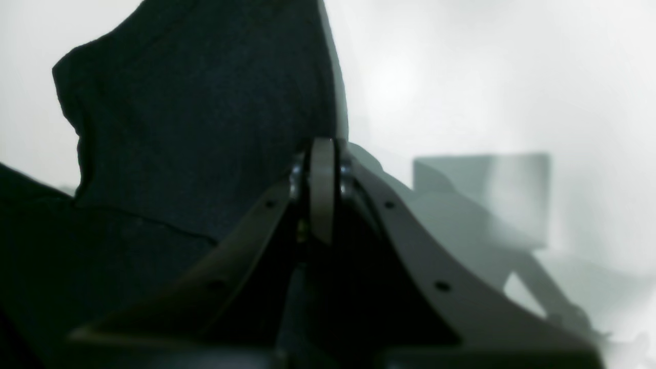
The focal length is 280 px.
Ranking the surface at column 163, row 72 and the surface at column 372, row 85 by distance from the camera, which comes out farther? -> surface at column 163, row 72
quick check: the surface at column 107, row 169 or the surface at column 423, row 155 closer to cam? -> surface at column 423, row 155
How far off is the surface at column 423, row 155 from the surface at column 372, row 85, in centimeters? Digits only. -> 3.4
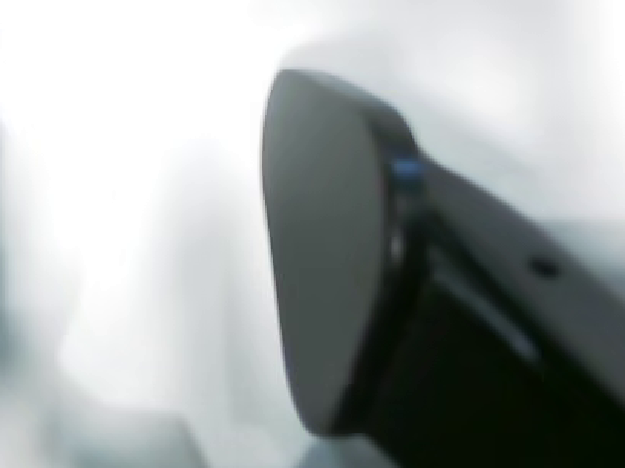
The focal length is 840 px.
How far off is the surface at column 513, row 42 from the surface at column 138, row 158, in centimeters? Digits only. -> 4.8
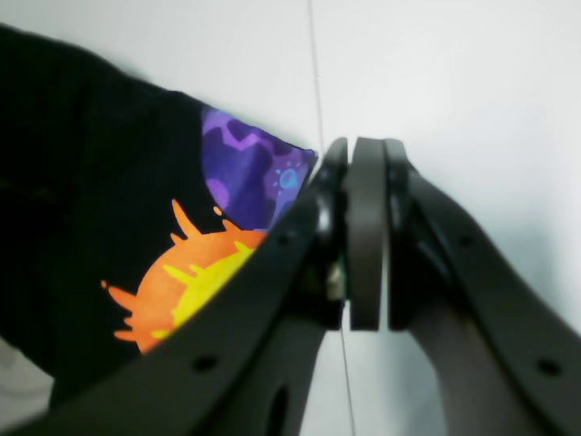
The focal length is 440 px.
How far off is the surface at column 129, row 230 from the surface at column 439, row 79, in centimeters? Digits only. -> 20.4
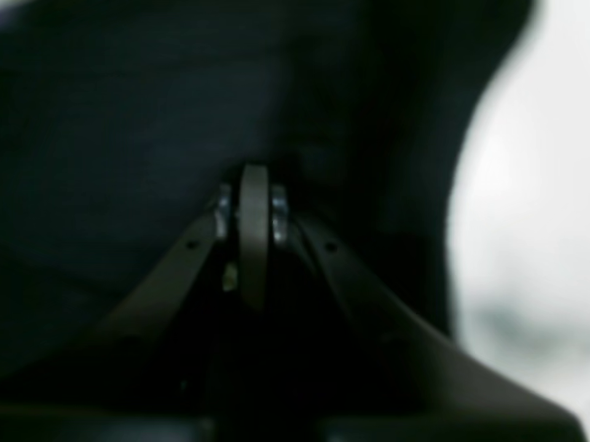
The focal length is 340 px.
How far off is the surface at column 308, row 145 from the surface at column 561, row 344, in centimeters? Digits only. -> 10.5
